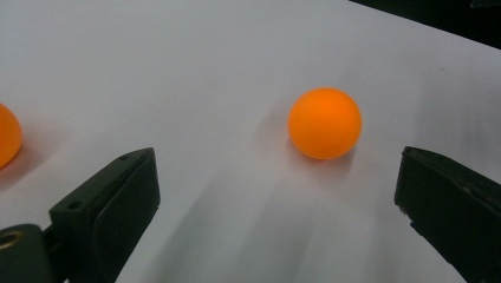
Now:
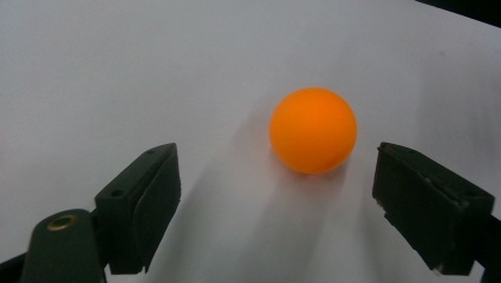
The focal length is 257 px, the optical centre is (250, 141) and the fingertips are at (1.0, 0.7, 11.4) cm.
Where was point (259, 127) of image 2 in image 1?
[277, 124]
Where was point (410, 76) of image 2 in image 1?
[412, 86]
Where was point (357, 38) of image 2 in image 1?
[365, 53]
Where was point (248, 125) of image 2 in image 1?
[268, 122]
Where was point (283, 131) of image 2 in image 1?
[300, 122]
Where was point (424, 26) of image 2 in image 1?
[426, 45]
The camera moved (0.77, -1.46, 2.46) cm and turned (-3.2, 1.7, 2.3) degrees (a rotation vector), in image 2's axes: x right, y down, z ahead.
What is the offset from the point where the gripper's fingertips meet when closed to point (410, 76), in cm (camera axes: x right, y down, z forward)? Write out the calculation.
Same point in image 1: (412, 86)
Lens distortion: small, but the point shifts too little to triangulate reliably
Depth by eye ≈ 19.0 cm
Right of the camera = (x − centre x) × depth / focal length = (410 − 250) × 19.0 / 257 = 11.8 cm
Down from the camera = (y − centre y) × depth / focal length = (76 − 141) × 19.0 / 257 = -4.8 cm
From the fingertips = (right, down, depth) − fingertips = (11.8, -4.8, 19.0) − (1.0, 0.7, 11.4) = (10.8, -5.5, 7.6) cm
Between the fingers? no
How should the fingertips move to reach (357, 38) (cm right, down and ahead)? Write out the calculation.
Same point in image 1: (365, 53)
Lens distortion: small
With the camera's turn undone = (365, 53) rotated by (3.2, -1.7, -2.3) degrees = (354, 33)
Shift in y = 33 − 38 = -5 px, too small to triangulate
Depth by eye ≈ 21.1 cm
Right of the camera = (x − centre x) × depth / focal length = (357 − 250) × 21.1 / 257 = 8.8 cm
Down from the camera = (y − centre y) × depth / focal length = (38 − 141) × 21.1 / 257 = -8.5 cm
From the fingertips = (right, down, depth) − fingertips = (8.8, -8.5, 21.1) − (1.0, 0.7, 11.4) = (7.8, -9.2, 9.7) cm
Between the fingers? no
